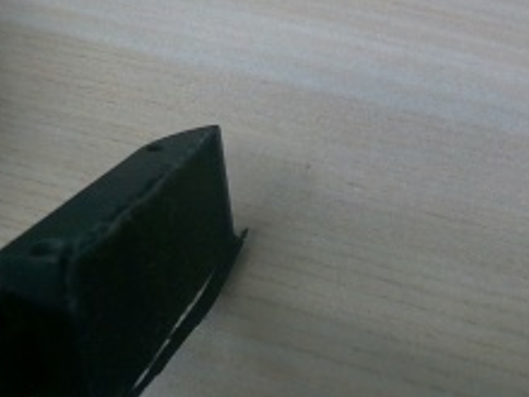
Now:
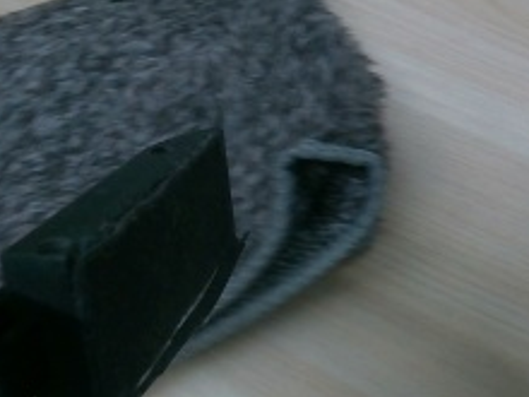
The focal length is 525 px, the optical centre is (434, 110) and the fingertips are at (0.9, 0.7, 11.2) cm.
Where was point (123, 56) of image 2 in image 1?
out of view
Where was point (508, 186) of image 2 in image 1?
[163, 108]
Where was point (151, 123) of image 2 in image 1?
out of view
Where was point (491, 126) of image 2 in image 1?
[146, 31]
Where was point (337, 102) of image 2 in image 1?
out of view
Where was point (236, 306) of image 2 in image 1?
out of view
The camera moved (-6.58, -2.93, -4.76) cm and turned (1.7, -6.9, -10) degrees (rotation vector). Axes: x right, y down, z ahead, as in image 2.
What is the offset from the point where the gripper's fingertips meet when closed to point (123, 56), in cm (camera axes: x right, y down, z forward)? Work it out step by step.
In image 1: out of view, so can't triangulate
Depth: about 18.6 cm
Right of the camera = (x - centre x) * depth / focal length = (123 - 434) * 18.6 / 525 = -11.0 cm
Down from the camera = (y - centre y) * depth / focal length = (56 - 110) * 18.6 / 525 = -1.9 cm
From the fingertips = (right, down, depth) - fingertips = (-11.0, -1.9, 18.6) - (0.9, 0.7, 11.2) = (-11.9, -2.6, 7.4) cm
Is that point where the fingertips would close? no
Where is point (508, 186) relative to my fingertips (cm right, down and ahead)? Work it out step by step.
In image 1: (163, 108)
Lens distortion: small
With the camera's turn undone = (163, 108) rotated by (-1.7, 6.9, 10) degrees = (241, 84)
Disparity in x = 241 - 508 = -267 px
Pixels from centre = 241 - 434 = -193 px
Depth = (focal length * move right - pixels from centre * move ahead) / disparity = (525 * (-6.58) - (-193) * (-4.76)) / (-267) = (-3454.5 - 918.68) / (-267) = -4373.18 / (-267) = 16.4 cm
Right of the camera = (x - centre x) * depth / focal length = (508 - 434) * 16.4 / 525 = 2.3 cm
Down from the camera = (y - centre y) * depth / focal length = (186 - 110) * 16.4 / 525 = 2.4 cm
From the fingertips = (right, down, depth) - fingertips = (2.3, 2.4, 16.4) - (0.9, 0.7, 11.2) = (1.4, 1.7, 5.2) cm
Is that point where the fingertips would close? no
